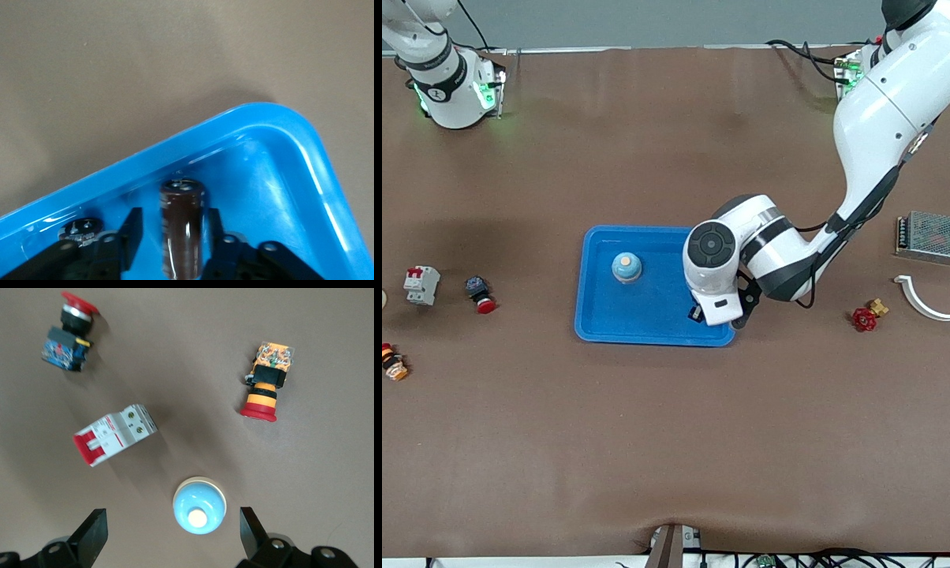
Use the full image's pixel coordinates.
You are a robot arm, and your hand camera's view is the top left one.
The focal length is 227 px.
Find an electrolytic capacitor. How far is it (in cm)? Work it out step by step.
Pixel: (182, 224)
Opposite edges: (162, 229), (201, 229)
Size in the image = 201 - 162 = 39 px
True size ~ 2.4 cm
Distance = focal length * true size / size in the image = 227 * 2.4 / 39 = 14.0 cm
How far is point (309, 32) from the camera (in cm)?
14.0
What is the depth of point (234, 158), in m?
0.15
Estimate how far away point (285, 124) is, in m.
0.12
